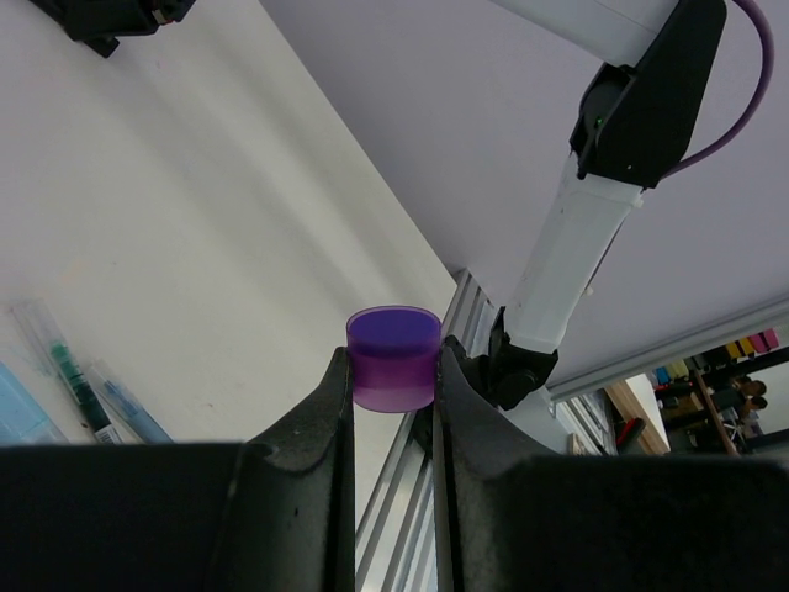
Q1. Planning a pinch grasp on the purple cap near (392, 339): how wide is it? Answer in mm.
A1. 24 mm

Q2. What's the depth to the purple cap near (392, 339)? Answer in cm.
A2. 13 cm

